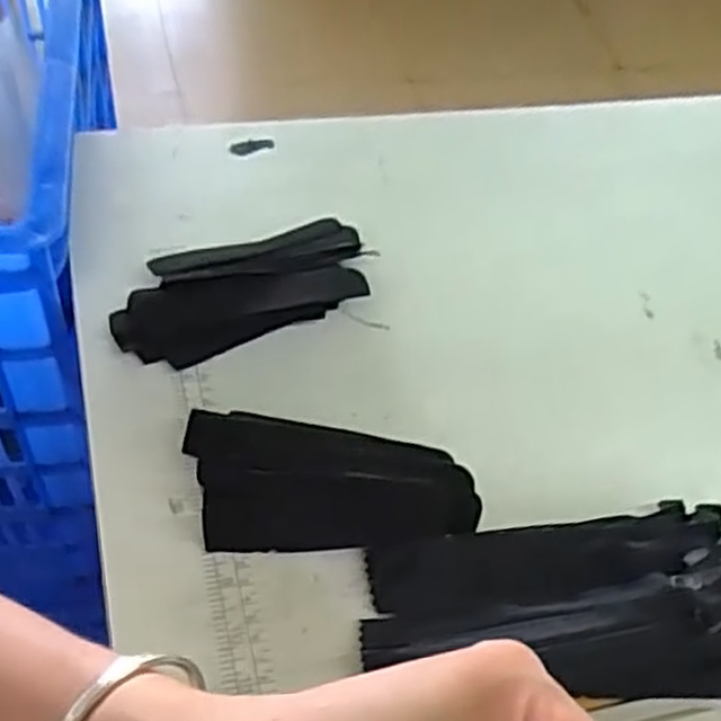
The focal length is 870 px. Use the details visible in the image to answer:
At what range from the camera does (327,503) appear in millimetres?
420

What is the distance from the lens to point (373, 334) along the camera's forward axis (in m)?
0.519

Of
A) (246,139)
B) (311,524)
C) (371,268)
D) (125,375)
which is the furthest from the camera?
(246,139)

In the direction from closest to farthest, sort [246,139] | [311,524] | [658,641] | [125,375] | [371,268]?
[658,641] < [311,524] < [125,375] < [371,268] < [246,139]

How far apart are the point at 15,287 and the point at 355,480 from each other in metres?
0.225

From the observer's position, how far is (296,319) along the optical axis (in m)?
0.508

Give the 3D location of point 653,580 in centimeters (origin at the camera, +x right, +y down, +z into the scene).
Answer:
(13.6, 10.2, 39.3)

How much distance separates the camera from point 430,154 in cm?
59.8

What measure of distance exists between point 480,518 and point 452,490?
2.0cm

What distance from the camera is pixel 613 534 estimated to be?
41.6 cm

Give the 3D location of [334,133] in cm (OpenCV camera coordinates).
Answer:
(-1.7, -14.0, 61.7)

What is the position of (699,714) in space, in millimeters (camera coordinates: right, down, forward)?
(147, 153, 356)

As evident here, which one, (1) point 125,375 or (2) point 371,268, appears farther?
(2) point 371,268

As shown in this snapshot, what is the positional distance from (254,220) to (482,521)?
24.0 cm

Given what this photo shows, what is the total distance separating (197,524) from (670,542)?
230 mm

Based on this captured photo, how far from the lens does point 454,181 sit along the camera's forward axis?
580 mm

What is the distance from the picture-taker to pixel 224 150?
600 millimetres

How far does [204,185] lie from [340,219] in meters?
0.090

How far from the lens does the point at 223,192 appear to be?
0.573m

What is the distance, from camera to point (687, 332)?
1.769 ft

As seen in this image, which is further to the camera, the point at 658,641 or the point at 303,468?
the point at 303,468

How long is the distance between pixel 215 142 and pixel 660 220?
28.7 centimetres
